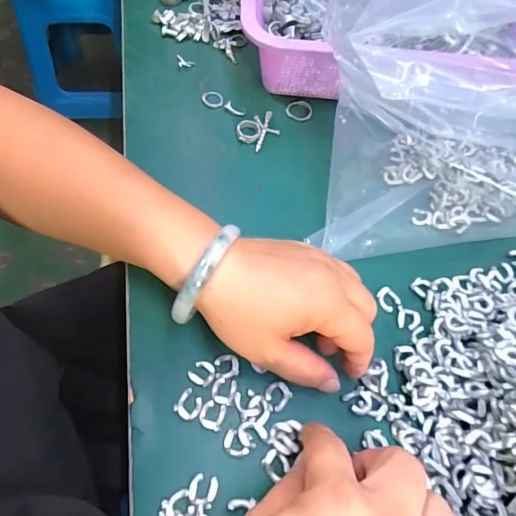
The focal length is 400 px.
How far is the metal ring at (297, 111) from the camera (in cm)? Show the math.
Opposite edges: (285, 111), (312, 111)
True span ≈ 2.7 cm
Apparent span = 312 - 285 = 27 px
Depth = focal length × true span / apparent span = 400 × 2.7 / 27 = 40.0 cm
